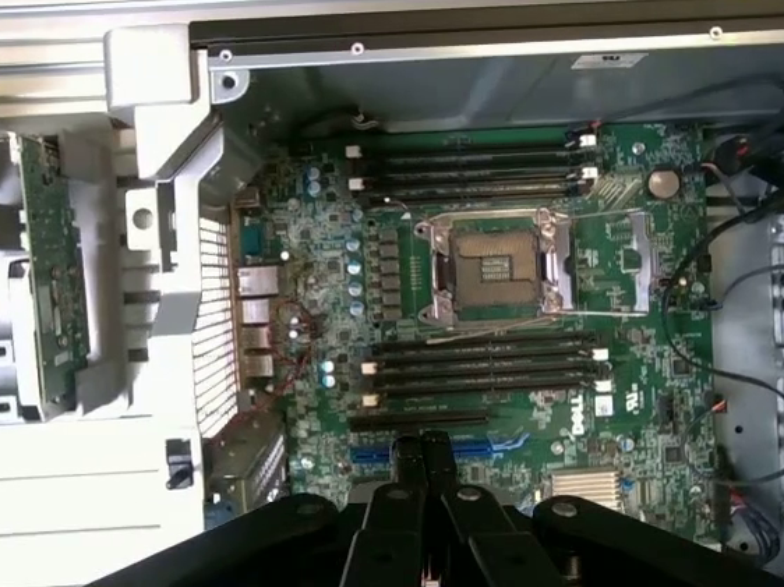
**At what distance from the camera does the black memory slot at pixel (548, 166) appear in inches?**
13.9

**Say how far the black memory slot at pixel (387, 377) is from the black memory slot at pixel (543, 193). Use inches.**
6.2

